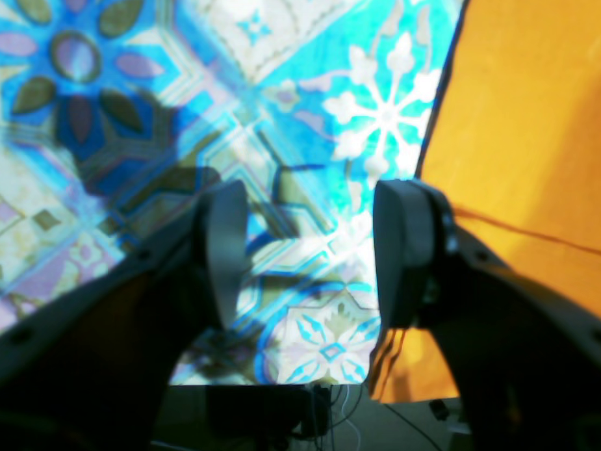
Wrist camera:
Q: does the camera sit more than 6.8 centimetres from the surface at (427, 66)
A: Yes
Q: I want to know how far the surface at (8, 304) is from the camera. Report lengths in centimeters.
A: The surface at (8, 304) sits about 16.3 centimetres away.
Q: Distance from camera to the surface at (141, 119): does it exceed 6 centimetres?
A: Yes
